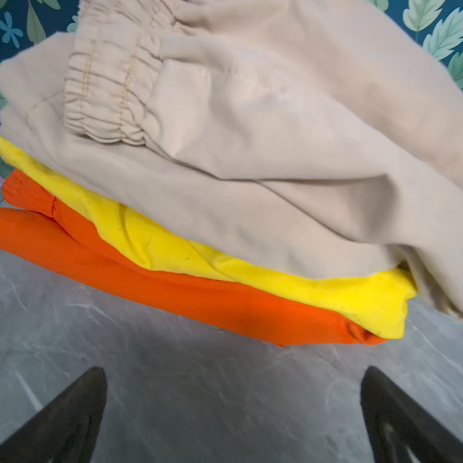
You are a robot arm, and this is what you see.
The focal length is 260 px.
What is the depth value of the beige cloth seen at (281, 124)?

11.0 centimetres

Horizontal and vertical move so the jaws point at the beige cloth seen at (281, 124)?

2.2 centimetres to the right, 7.8 centimetres up

